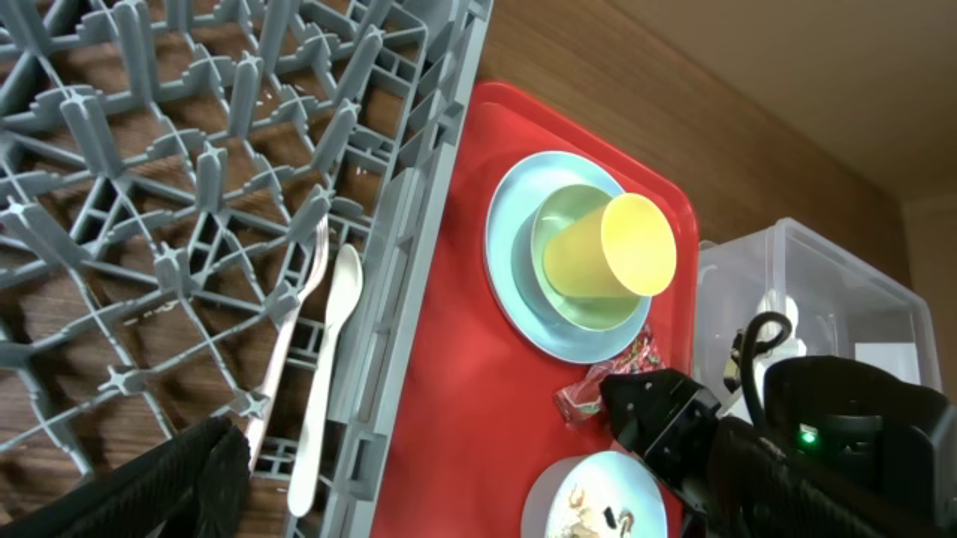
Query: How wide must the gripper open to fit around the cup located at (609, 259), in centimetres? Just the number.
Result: 6.8
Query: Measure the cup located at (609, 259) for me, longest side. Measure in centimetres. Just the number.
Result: 9.9
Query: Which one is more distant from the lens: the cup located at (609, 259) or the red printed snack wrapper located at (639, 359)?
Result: red printed snack wrapper
